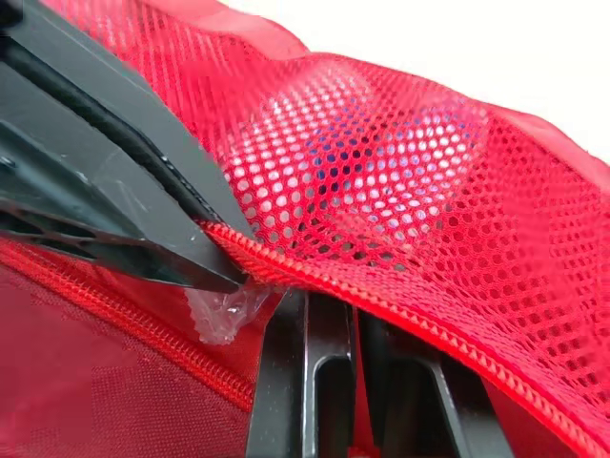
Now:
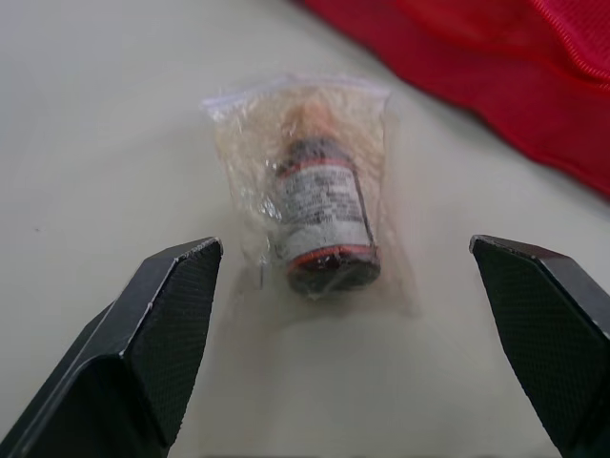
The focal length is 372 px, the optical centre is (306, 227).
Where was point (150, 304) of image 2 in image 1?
on the gripper
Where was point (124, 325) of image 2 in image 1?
on the gripper
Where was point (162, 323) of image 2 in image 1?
on the gripper
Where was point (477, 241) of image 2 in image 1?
on the gripper
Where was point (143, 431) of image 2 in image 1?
on the gripper
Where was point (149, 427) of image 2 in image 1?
on the gripper
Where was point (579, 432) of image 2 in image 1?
on the gripper
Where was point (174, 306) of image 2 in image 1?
on the gripper
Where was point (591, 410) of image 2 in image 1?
on the gripper
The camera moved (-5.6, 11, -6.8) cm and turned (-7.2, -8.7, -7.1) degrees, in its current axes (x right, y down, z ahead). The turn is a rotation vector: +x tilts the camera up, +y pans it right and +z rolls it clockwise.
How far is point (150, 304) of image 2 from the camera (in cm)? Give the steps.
In image 1: it moves with the camera, so can't triangulate
Depth by eye: about 6.3 cm
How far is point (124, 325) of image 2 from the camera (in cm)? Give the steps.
In image 1: it moves with the camera, so can't triangulate
Depth by eye: about 5.9 cm
